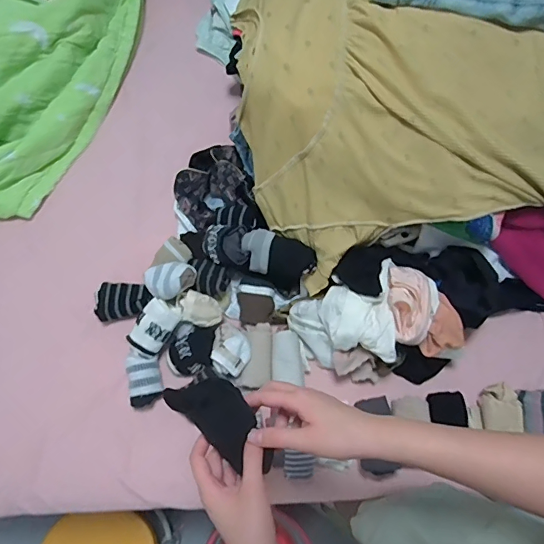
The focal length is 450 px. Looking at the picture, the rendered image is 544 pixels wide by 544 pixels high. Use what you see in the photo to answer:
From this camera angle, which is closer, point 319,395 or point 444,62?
point 319,395

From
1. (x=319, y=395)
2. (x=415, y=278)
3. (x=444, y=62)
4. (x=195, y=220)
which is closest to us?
(x=319, y=395)

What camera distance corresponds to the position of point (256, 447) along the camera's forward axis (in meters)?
0.405

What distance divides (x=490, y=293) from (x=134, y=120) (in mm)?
740

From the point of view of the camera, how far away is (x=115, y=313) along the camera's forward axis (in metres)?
0.753

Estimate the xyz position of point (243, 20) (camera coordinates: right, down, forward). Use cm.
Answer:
(-4.6, -40.9, 72.5)

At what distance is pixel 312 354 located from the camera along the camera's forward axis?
756 millimetres

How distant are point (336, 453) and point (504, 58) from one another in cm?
53.9

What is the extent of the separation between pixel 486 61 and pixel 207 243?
18.76 inches

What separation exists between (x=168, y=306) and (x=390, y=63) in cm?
48.2

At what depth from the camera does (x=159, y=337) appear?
2.347 feet

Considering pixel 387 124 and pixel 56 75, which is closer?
pixel 387 124

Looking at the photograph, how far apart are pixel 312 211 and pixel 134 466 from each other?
1.651 ft

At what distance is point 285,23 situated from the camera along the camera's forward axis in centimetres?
63.6

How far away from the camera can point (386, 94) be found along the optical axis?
0.596 meters

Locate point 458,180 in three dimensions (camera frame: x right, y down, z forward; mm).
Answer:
(260, -128, 623)

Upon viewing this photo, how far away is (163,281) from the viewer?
2.286 feet

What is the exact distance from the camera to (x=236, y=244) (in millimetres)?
720

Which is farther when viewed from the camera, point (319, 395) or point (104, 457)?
point (104, 457)

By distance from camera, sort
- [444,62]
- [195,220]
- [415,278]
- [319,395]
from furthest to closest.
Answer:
[195,220] > [415,278] > [444,62] > [319,395]

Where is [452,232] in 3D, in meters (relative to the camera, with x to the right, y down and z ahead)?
(0.274, -0.060, 0.677)

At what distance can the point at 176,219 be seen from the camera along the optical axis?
2.709 feet

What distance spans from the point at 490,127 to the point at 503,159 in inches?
1.95
